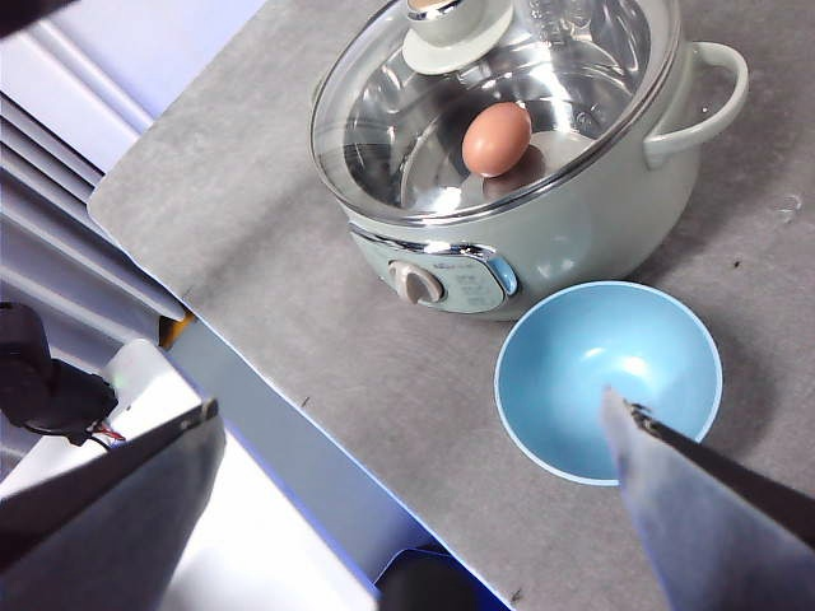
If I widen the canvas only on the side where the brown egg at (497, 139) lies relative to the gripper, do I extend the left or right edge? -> right
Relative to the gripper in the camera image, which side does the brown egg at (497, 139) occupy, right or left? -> right
